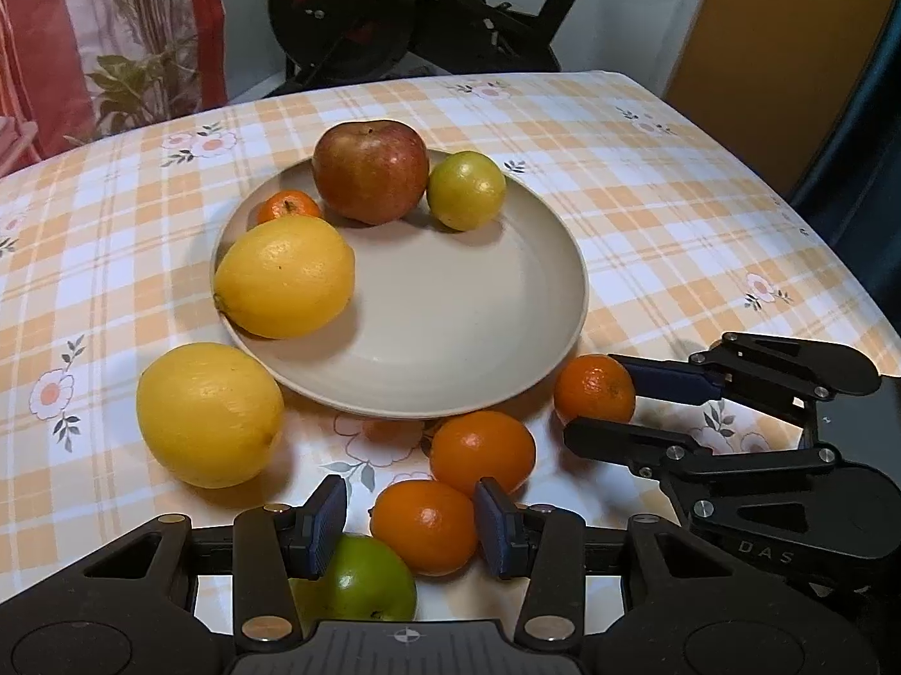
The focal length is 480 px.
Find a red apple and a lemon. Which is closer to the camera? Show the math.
Red apple: at (371, 171), depth ≈ 23.6 cm
Lemon: at (287, 277), depth ≈ 19.4 cm
Depths: 19.4 < 23.6
Closer: lemon
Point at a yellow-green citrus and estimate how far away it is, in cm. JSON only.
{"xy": [466, 190], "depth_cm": 25.4}
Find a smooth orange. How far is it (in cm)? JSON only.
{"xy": [423, 527], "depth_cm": 16.2}
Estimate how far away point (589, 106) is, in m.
0.423
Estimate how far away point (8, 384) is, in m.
0.202
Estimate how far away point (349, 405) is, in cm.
18.7
